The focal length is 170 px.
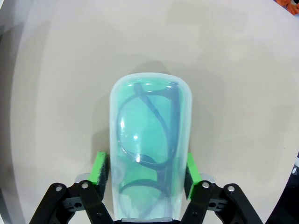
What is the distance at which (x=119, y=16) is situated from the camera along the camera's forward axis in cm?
13.2

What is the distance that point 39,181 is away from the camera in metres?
0.154

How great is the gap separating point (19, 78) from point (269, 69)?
0.864ft

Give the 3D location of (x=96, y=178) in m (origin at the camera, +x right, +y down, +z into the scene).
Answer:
(-0.036, 0.043, 0.105)

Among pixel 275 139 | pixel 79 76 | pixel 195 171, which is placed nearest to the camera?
pixel 195 171

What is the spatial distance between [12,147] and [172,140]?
17.6 cm

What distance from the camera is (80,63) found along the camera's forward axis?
5.40 inches

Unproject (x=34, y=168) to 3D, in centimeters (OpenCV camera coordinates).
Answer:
(-12.8, 5.9, 15.1)

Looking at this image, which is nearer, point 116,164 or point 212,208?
point 212,208

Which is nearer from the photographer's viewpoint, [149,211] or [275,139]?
[149,211]

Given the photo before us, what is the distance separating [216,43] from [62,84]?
0.148 metres

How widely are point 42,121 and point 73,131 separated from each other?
37 mm

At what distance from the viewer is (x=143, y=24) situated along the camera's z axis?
13.5 cm

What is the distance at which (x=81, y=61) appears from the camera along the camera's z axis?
0.449ft

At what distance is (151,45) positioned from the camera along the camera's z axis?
0.453ft

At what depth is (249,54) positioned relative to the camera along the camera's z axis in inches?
5.63

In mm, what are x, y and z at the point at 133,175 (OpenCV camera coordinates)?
(-13, 49, 132)

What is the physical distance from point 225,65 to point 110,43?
0.350 ft

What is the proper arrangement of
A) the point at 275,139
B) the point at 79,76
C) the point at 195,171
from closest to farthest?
the point at 195,171 → the point at 79,76 → the point at 275,139

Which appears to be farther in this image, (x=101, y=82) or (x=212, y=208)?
(x=101, y=82)

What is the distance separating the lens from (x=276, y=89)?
0.150m

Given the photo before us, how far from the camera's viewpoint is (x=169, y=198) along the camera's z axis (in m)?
0.134

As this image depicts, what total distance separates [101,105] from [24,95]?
0.283 ft
